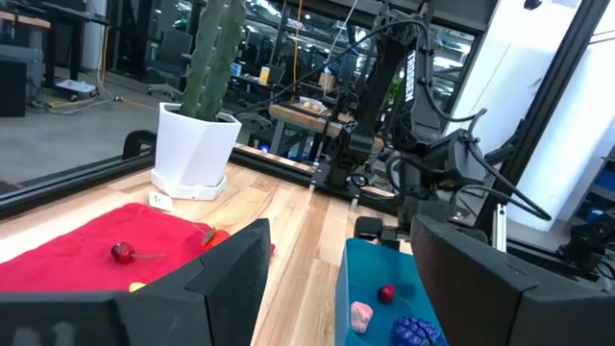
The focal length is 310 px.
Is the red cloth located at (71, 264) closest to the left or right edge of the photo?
Left
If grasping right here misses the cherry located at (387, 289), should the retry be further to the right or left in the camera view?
Right
